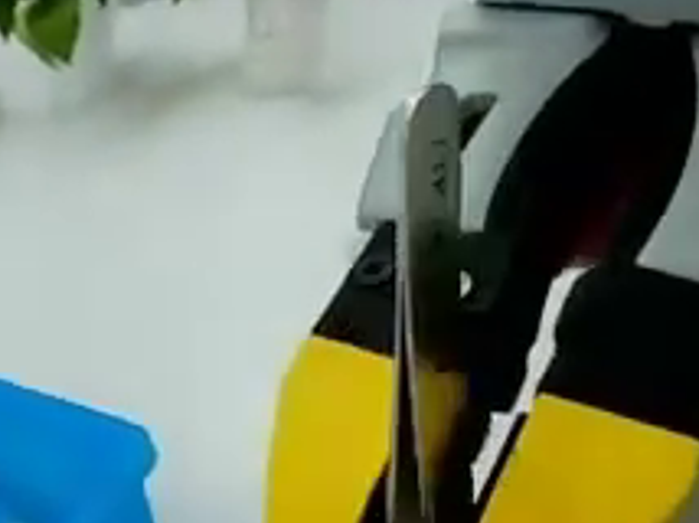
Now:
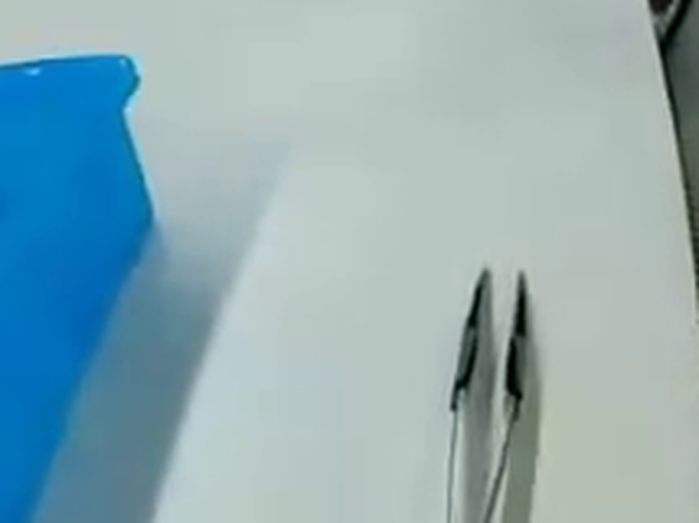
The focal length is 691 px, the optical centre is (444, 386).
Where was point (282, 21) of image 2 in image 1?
hidden
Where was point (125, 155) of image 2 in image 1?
[142, 516]
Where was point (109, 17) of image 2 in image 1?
[160, 303]
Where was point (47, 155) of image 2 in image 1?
[78, 479]
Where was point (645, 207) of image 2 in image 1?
out of view
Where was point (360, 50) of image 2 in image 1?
hidden
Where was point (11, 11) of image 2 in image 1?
[75, 258]
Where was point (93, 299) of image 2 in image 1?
out of view
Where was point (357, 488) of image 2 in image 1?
out of view
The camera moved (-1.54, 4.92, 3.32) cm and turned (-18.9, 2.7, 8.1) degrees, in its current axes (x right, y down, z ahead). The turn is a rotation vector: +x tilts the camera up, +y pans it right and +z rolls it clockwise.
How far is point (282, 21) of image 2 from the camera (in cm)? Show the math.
Same point in image 1: hidden, so can't triangulate
Depth by eye ~ 25.7 cm
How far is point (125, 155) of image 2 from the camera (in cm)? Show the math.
Same point in image 1: (142, 516)
Lens distortion: too large to triangulate
Depth by eye ~ 16.4 cm
